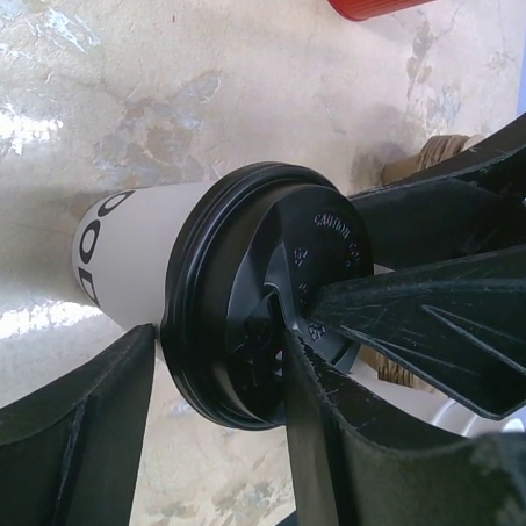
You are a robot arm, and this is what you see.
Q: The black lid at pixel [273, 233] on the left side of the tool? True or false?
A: false
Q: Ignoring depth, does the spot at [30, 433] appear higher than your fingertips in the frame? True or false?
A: false
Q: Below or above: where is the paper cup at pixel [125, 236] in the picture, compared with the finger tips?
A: above
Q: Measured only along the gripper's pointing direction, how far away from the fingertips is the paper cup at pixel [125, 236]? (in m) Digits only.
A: 0.042
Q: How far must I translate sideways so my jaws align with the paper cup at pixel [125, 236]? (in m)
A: left: 0.035
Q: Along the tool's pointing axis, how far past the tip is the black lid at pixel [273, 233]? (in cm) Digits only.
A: 1.3
